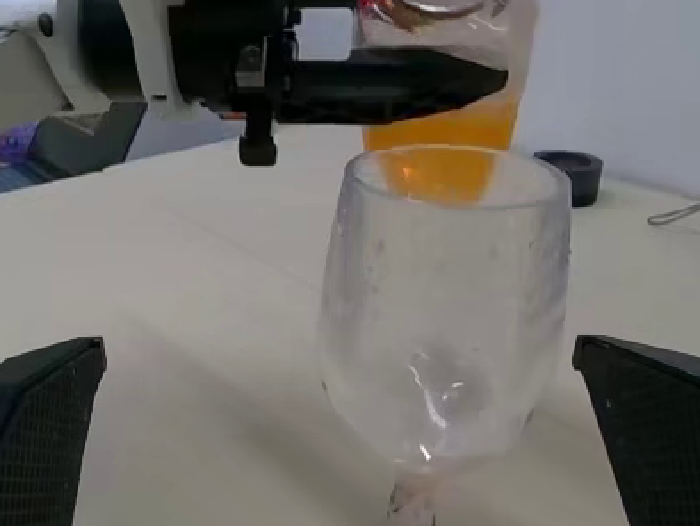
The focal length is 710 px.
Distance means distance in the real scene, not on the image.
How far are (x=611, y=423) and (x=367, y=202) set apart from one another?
0.100m

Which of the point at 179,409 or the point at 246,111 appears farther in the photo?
the point at 179,409

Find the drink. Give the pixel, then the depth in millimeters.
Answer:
(449,150), 219 millimeters

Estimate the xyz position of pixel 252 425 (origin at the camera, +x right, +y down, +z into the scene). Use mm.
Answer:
(-50, 83, 352)

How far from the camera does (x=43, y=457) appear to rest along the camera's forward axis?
0.240 ft

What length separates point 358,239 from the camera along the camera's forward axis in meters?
0.192

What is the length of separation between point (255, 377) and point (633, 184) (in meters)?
0.459

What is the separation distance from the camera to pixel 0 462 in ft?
0.208

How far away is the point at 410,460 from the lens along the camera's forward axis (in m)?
0.208

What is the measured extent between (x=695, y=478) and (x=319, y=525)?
23.8 cm

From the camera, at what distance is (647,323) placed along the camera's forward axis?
460 mm

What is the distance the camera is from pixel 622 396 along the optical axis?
9.6 centimetres

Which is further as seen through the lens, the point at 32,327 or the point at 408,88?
the point at 32,327

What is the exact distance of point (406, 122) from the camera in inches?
9.76

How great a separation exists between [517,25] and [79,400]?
18.7 centimetres

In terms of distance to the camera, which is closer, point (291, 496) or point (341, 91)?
point (341, 91)

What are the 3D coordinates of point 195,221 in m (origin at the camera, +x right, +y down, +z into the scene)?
(-0.131, -0.034, 0.588)

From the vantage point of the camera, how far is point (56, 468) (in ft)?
0.251
